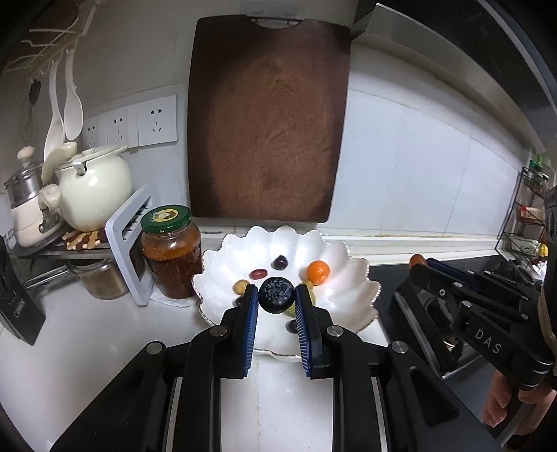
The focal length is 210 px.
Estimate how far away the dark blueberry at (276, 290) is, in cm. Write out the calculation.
Actual size ≈ 2.2 cm
Edge pixels: (276, 276), (276, 313)
Size in pixels = 313 − 276 = 37 px
Distance = focal length × actual size ÷ size in pixels = 210 × 2.2 ÷ 37 = 12.5 cm
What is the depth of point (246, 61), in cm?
25.8
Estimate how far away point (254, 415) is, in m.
0.19
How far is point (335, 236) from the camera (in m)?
0.47
